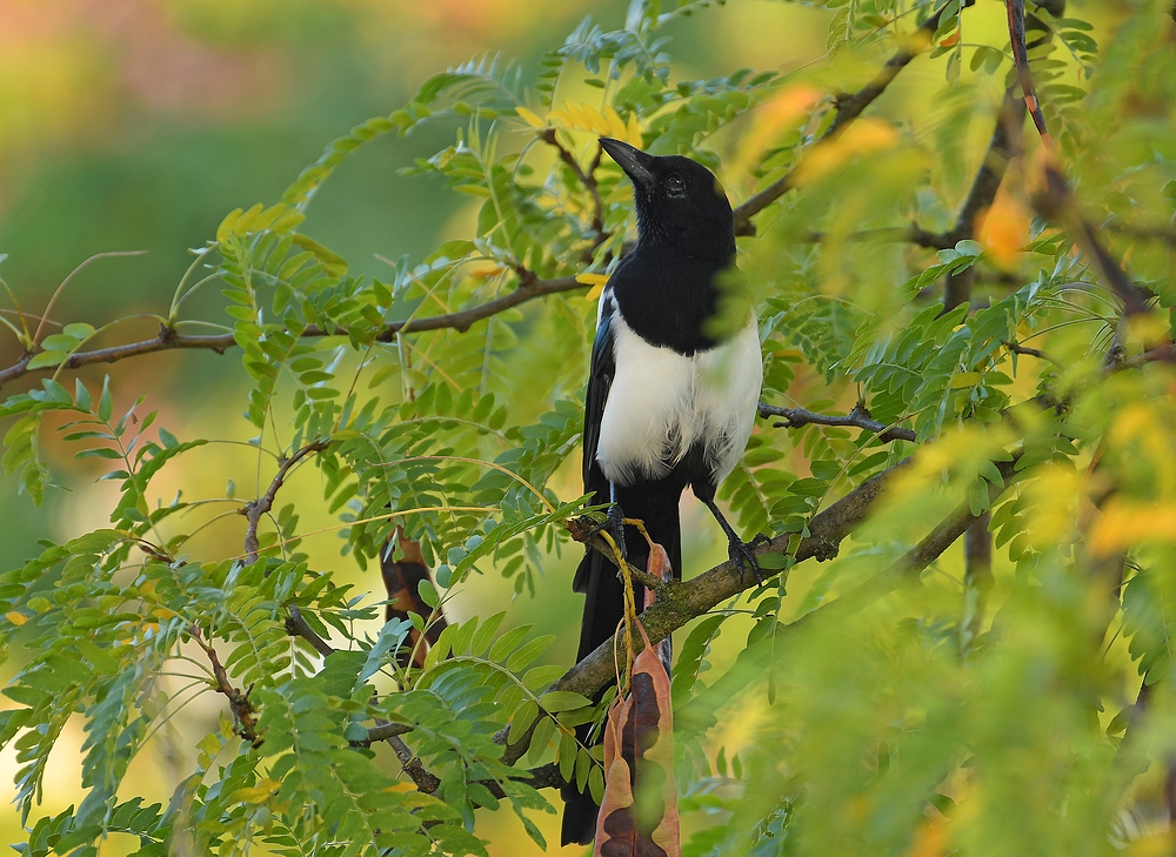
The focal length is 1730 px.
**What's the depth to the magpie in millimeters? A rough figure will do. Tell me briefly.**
I'd say 934 millimetres.

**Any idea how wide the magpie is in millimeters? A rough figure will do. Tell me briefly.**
90 millimetres wide.

